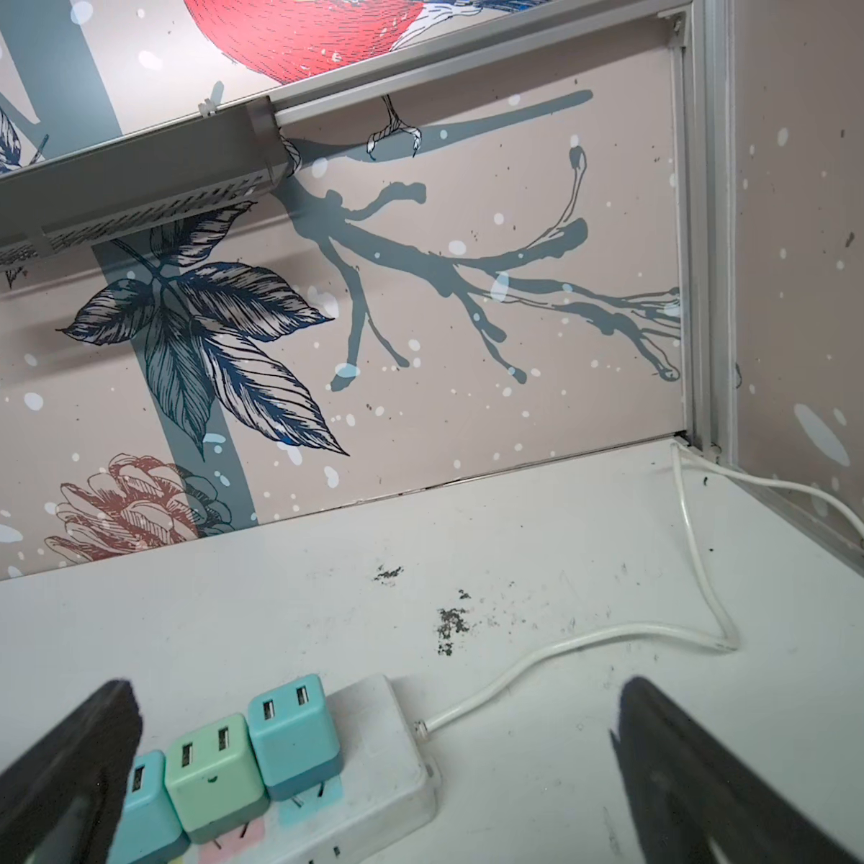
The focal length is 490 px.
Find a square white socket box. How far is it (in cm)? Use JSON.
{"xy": [372, 805], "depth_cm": 24.5}
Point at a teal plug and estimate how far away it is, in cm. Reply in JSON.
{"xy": [295, 742], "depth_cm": 24.8}
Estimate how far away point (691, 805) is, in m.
0.072
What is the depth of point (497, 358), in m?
0.583
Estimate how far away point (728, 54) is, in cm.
43.3
